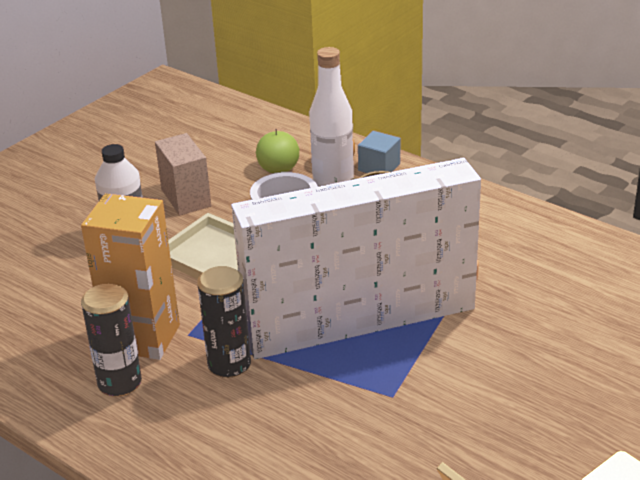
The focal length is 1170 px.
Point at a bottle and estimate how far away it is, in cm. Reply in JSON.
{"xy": [330, 124], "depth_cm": 161.8}
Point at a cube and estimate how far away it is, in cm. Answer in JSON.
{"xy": [379, 153], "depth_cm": 172.9}
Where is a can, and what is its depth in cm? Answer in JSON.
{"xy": [224, 321], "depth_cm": 134.6}
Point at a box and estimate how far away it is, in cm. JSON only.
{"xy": [135, 265], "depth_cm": 135.2}
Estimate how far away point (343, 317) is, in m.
1.430
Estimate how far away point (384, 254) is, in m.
1.394
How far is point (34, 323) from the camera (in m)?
1.500
